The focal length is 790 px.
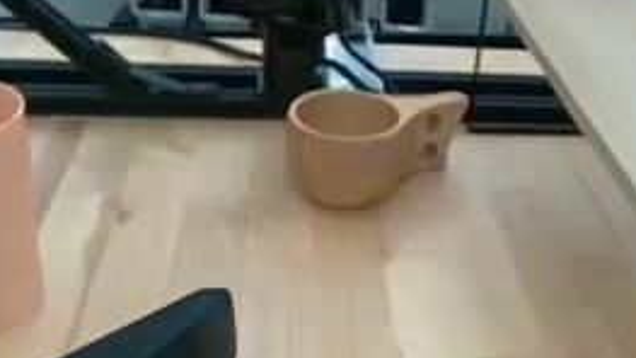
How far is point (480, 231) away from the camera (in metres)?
0.579

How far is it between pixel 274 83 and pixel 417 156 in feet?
0.521

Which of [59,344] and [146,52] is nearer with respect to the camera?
[59,344]

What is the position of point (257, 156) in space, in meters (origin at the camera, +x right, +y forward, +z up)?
(-0.047, 0.667, 0.019)

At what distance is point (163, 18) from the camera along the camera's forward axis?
2340mm

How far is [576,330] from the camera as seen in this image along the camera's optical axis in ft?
1.598

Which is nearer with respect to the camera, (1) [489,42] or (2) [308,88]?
(2) [308,88]

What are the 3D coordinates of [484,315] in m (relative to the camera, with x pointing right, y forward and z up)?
(0.110, 0.499, -0.089)

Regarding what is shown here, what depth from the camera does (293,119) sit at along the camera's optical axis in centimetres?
58.1

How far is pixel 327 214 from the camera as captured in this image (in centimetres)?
59.5

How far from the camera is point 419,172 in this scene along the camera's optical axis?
650 mm

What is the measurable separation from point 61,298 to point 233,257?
109 millimetres

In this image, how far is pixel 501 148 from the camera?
2.266 feet

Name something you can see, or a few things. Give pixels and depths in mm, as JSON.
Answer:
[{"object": "tan handled mug", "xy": [368, 139], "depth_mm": 566}]

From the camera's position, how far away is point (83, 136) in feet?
2.252

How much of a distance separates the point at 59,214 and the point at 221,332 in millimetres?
513

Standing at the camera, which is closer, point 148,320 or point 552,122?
point 148,320

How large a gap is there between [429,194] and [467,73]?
210 millimetres
